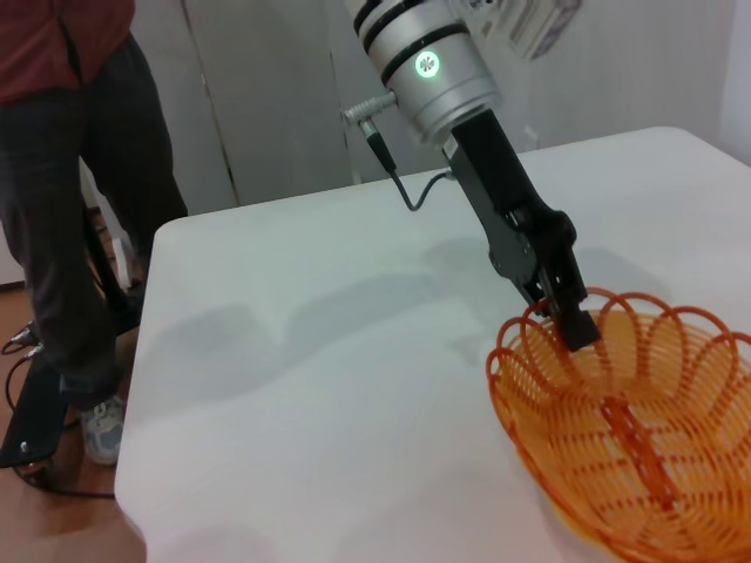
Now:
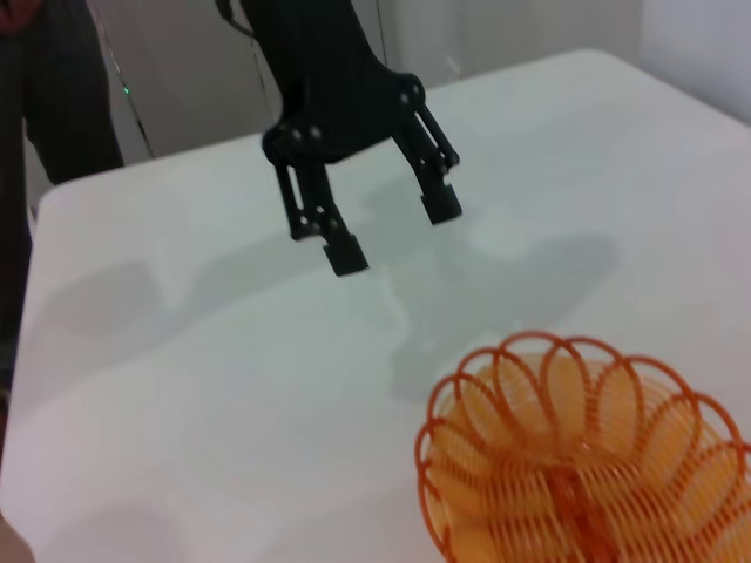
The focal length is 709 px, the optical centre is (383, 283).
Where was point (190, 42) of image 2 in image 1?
[281, 103]
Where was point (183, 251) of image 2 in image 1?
[281, 295]
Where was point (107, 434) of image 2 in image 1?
[213, 454]
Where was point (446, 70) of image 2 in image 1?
[524, 137]
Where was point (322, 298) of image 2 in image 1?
[407, 345]
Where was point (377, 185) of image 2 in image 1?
[460, 245]
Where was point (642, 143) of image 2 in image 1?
[718, 218]
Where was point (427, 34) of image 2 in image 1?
[506, 104]
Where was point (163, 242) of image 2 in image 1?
[264, 285]
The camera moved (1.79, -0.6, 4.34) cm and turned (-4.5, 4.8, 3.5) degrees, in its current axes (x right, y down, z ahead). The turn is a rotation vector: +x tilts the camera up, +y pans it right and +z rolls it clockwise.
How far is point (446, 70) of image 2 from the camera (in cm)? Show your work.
In image 1: (524, 137)
Lens distortion: small
Corrected for the turn = (524, 137) rotated by (4.5, -4.8, -3.5) degrees = (454, 73)
Parallax in x = 454 - 446 = 8 px, too small to triangulate
Estimated depth ≈ 138.9 cm
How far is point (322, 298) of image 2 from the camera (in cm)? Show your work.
In image 1: (407, 345)
Lens distortion: small
Corrected for the turn = (407, 345) rotated by (4.5, -4.8, -3.5) degrees = (350, 289)
Parallax in x = 350 - 322 = 28 px
Pixels from centre = 350 - 383 = -33 px
Depth = (focal length · move right - pixels from centre · move ahead) / parallax = (709 · 1.79 - (-33) · 4.34) / 28 = (1269.11 - (-143.22)) / 28 = 1412.33 / 28 = 50.4 cm
